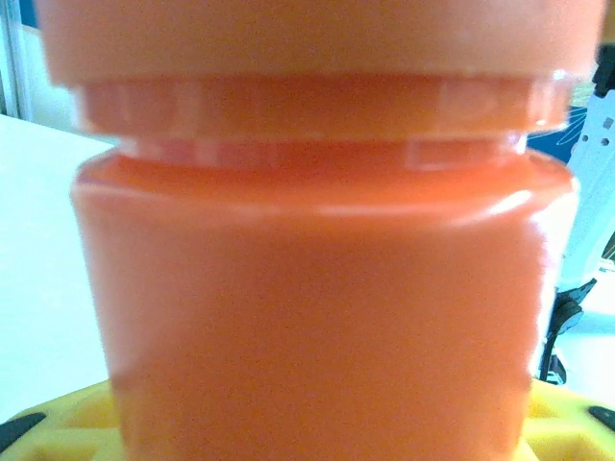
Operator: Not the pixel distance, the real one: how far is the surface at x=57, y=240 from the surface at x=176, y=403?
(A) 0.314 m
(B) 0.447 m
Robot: (B) 0.447 m
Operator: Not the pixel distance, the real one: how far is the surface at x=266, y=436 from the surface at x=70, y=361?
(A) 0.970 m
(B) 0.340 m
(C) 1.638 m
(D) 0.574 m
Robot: (B) 0.340 m
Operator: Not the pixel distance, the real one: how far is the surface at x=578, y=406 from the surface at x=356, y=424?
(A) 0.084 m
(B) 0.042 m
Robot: (B) 0.042 m
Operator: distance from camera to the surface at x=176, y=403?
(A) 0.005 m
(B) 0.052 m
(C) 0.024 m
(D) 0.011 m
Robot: (B) 0.052 m
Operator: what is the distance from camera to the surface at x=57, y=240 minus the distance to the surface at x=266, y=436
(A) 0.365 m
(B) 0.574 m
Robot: (A) 0.365 m
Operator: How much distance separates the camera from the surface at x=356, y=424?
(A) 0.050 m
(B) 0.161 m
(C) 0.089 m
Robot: (A) 0.050 m
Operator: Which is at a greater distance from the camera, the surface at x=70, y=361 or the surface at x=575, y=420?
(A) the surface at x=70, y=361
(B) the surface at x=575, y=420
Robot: (A) the surface at x=70, y=361
